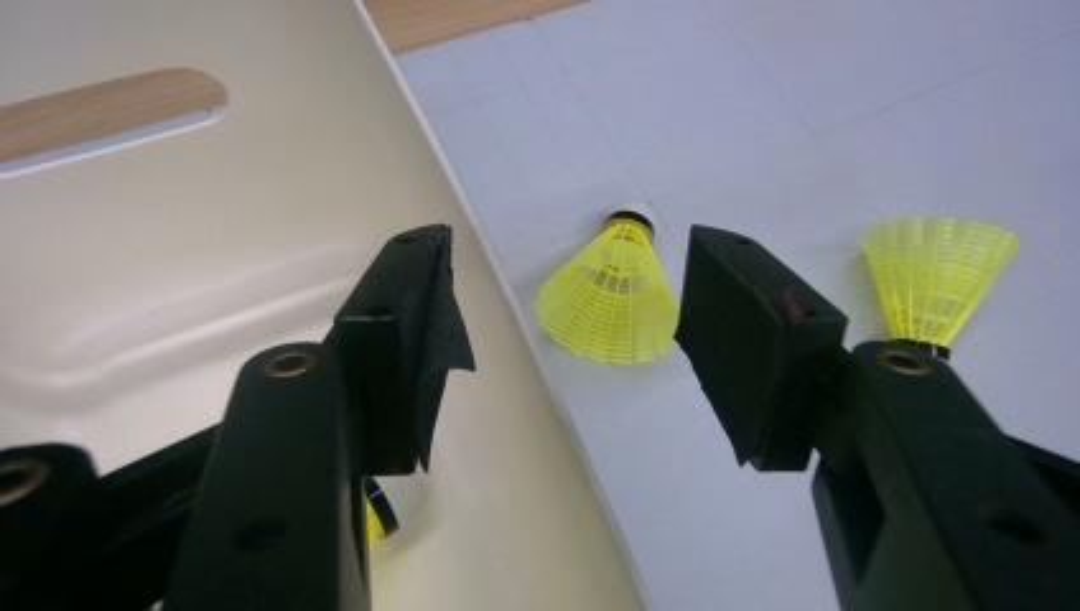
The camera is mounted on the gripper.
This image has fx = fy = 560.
1. I want to know how far the shuttlecock at pixel (604, 301) is from the camera. Measure in mm.
257 mm
2. How wide is the shuttlecock at pixel (604, 301) from the gripper's point of view in mm?
60 mm
